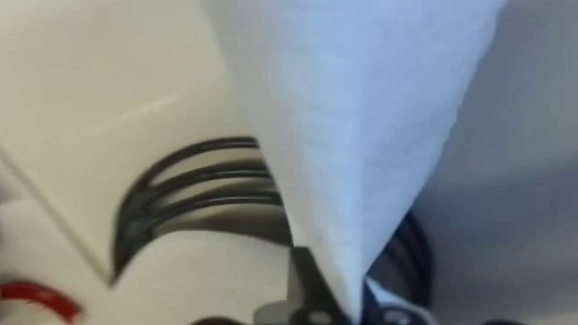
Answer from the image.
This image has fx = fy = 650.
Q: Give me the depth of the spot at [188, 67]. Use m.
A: ~0.272 m
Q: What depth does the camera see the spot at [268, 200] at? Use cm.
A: ~28.2 cm
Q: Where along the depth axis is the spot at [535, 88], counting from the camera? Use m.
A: ~0.266 m
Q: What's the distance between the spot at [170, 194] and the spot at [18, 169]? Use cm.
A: ~8.4 cm
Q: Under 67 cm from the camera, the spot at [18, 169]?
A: yes
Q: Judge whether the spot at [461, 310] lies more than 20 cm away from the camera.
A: yes
